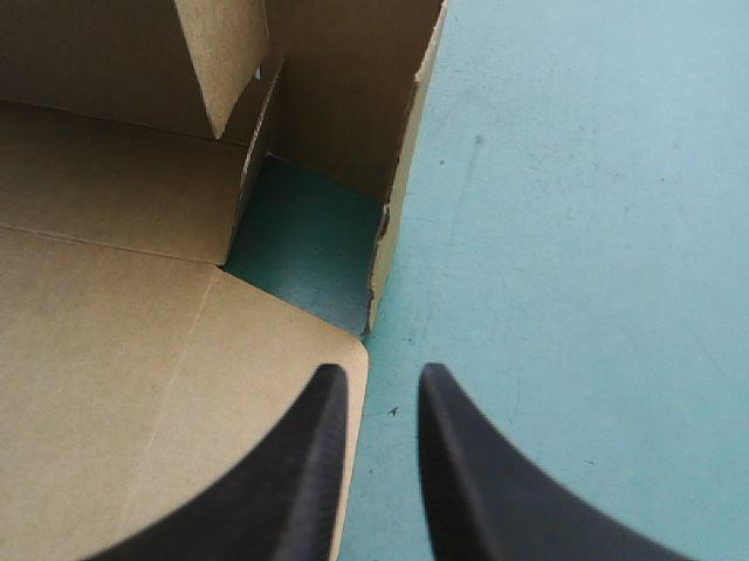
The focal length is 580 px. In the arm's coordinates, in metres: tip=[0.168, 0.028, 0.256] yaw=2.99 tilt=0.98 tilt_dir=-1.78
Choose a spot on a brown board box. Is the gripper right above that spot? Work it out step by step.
Brown board box: pixel (149, 367)
Going straight down, the gripper lands at: (334, 542)
Gap right in the picture ≈ -0.100 m
Gap up in the picture ≈ 0.079 m
Picture right, in the arm's axes = (cos(yaw), sin(yaw)) = (cos(2.99), sin(2.99)) = (-0.989, 0.151)
Picture up, in the arm's axes = (-sin(yaw), cos(yaw)) = (-0.151, -0.989)
Move = gap right × picture right + gap up × picture up = -0.100 × (-0.989, 0.151) + 0.079 × (-0.151, -0.989) = (0.087, -0.093) m
Goal = tip + move = (0.168, 0.028) + (0.087, -0.093) = (0.255, -0.065) m
Distance to move = √(0.087² + (-0.093)²) = 0.127 m
Lined up (within 0.02 m)? 0.127 ≥ 0.02, so no
